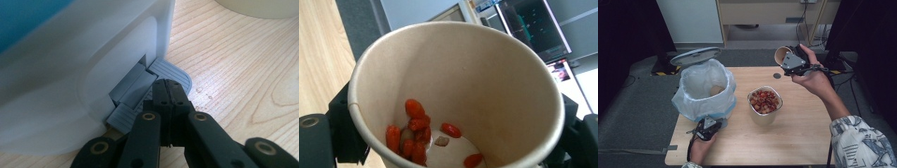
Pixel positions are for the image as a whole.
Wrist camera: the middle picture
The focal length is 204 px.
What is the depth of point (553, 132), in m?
0.060
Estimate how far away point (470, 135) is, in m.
0.138
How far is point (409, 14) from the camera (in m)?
1.612
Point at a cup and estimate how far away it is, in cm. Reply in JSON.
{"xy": [490, 71], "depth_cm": 10.9}
